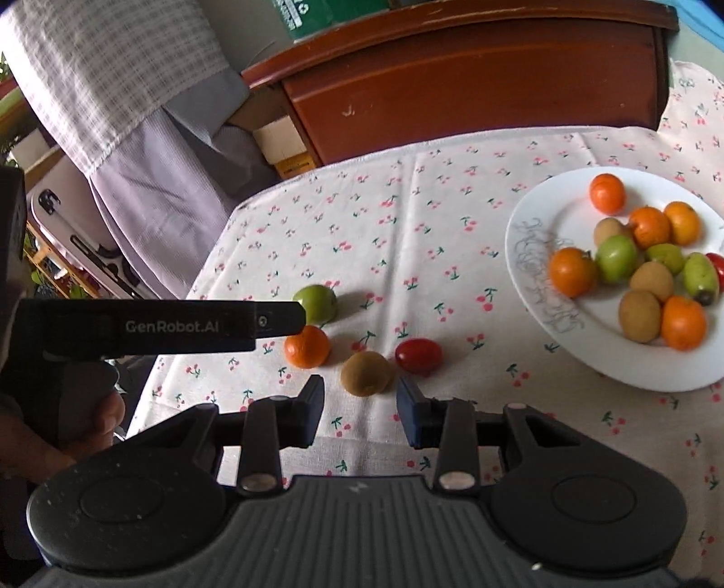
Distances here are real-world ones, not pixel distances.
How far from the spot at pixel x=187, y=71 is the spot at pixel x=342, y=349?

approx. 554 mm

Say the depth of the spot at pixel x=326, y=156.

approx. 387 mm

Is the spot at pixel x=187, y=71 less than 900 mm from the camera? Answer yes or no.

yes

Please tell me the depth of the spot at pixel x=342, y=349 as seen from the camera.

approx. 225 mm

From the camera's point of view, is the spot at pixel x=614, y=404 or the spot at pixel x=459, y=327 farther away?

the spot at pixel x=459, y=327

